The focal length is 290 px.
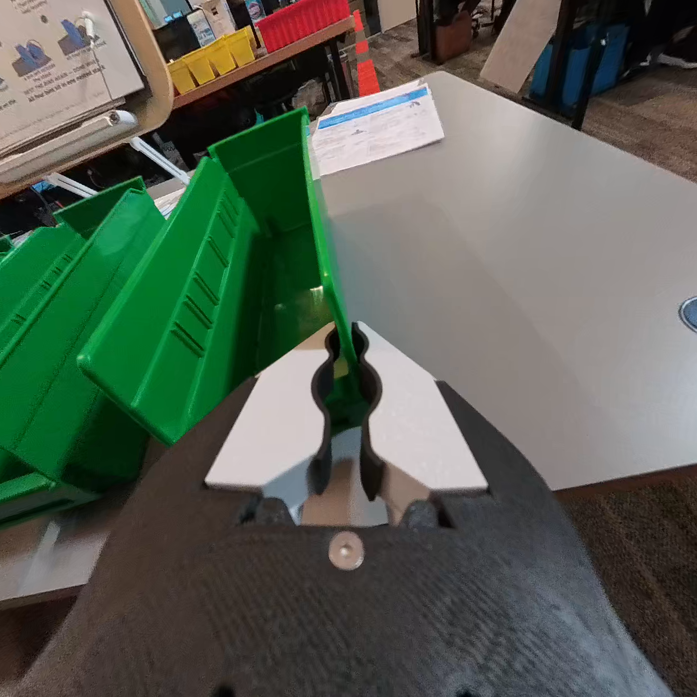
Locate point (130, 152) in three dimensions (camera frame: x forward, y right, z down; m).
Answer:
(1.684, -1.253, -1.128)

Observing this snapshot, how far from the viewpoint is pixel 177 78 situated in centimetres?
135.9

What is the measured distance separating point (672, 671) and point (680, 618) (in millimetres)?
88

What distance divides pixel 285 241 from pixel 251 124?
8.126ft

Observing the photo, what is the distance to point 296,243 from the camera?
32.9cm

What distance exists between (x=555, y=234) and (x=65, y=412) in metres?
0.35

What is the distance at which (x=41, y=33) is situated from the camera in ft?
1.08

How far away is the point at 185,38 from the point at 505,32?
196.6 cm

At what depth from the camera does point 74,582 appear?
170 millimetres

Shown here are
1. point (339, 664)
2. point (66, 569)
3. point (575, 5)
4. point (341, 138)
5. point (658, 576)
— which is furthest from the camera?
point (575, 5)

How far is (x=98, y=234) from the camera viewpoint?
0.22m

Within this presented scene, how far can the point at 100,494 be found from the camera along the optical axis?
0.18 metres

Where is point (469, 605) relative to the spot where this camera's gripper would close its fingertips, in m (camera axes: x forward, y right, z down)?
(-0.109, 0.018, 0.053)

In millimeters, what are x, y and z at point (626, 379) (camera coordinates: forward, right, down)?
(153, 145, 16)

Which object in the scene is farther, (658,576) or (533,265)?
(658,576)

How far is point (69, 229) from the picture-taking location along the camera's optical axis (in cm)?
31.1

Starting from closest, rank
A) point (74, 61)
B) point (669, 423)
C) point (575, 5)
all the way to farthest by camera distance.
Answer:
point (669, 423) < point (74, 61) < point (575, 5)

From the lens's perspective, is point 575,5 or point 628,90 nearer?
point 575,5

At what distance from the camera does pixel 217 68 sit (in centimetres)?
135.5

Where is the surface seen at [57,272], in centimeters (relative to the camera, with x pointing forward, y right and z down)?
(28.0, -27.8, -7.2)

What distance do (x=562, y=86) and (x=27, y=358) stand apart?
8.832 ft

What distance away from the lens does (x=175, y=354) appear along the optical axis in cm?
14.8

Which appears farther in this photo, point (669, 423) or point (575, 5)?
point (575, 5)

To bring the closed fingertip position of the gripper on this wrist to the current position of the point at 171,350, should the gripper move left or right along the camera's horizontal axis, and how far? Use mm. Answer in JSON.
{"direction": "left", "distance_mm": 89}

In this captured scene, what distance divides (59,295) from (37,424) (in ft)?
0.26

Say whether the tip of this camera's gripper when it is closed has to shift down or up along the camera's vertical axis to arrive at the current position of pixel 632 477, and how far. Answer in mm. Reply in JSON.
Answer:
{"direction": "down", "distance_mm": 72}

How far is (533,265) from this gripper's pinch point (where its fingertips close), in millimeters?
157
